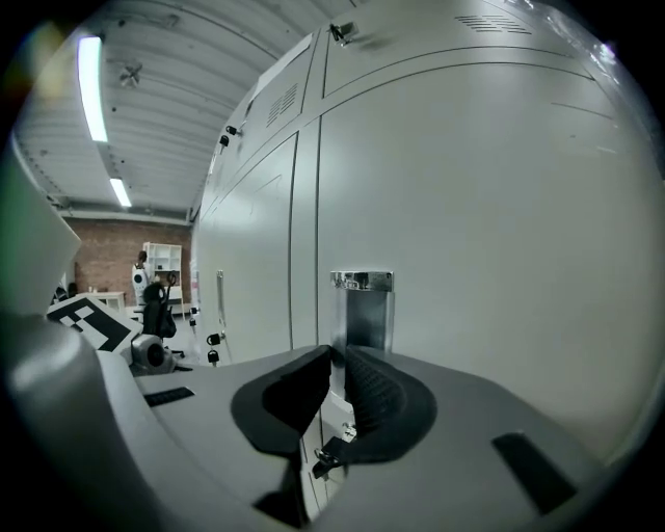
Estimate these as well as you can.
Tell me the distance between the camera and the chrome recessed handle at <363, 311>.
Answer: 9 centimetres
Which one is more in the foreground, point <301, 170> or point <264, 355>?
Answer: Point <301, 170>
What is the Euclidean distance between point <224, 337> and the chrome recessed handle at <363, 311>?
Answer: 31 centimetres
